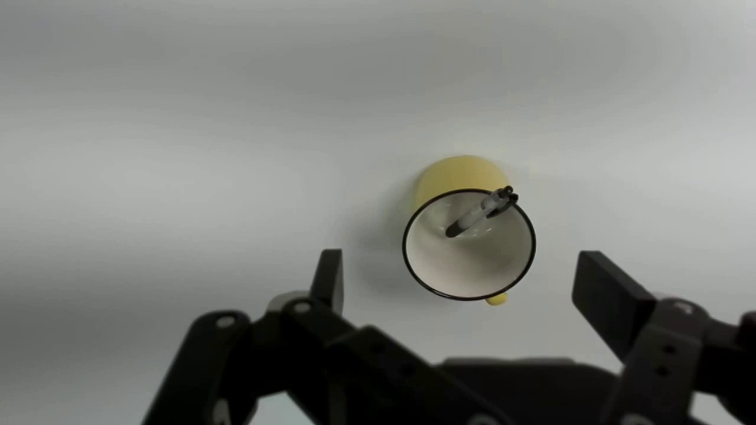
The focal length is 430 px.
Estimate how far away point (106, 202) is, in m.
0.44
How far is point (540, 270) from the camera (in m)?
0.42
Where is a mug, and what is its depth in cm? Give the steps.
Pixel: (468, 267)
Edges: (454, 299), (491, 163)
Size in pixels = sqrt((491 - 454)^2 + (299 - 163)^2) = 141 px
True size: about 11.3 cm
Depth = focal length * true size / size in pixels = 430 * 11.3 / 141 = 34.5 cm
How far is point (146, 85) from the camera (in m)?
0.38
